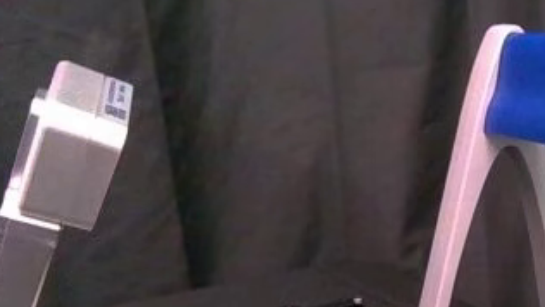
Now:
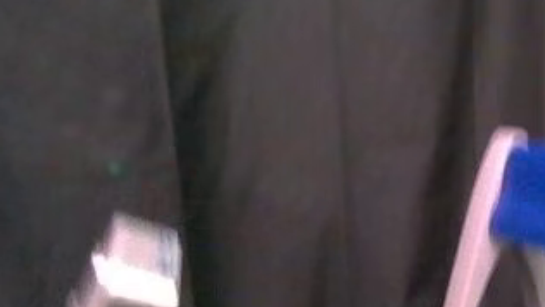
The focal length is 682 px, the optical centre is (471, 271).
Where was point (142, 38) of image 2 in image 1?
out of view
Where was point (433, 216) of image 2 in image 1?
[429, 144]
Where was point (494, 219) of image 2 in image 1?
[489, 114]
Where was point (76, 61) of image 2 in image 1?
out of view
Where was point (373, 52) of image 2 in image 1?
out of view
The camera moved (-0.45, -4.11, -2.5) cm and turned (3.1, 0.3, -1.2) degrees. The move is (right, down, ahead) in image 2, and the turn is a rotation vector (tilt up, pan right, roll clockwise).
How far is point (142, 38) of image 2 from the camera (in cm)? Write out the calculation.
Same point in image 1: out of view, so can't triangulate
Depth by eye ≈ 61.2 cm
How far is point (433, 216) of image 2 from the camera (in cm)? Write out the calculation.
Same point in image 1: (429, 144)
Lens distortion: small
With the camera's turn undone = (429, 144) rotated by (-3.1, -0.3, 1.2) degrees = (428, 181)
Disparity in y = 181 - 216 = -35 px
Pixels from centre = 181 - 271 = -90 px
Depth = (focal length · move down - pixels from centre · move ahead) / disparity = (682 · (-4.11) - (-90) · (-2.5)) / (-35) = (-2803.02 - 225) / (-35) = -3028.02 / (-35) = 86.5 cm
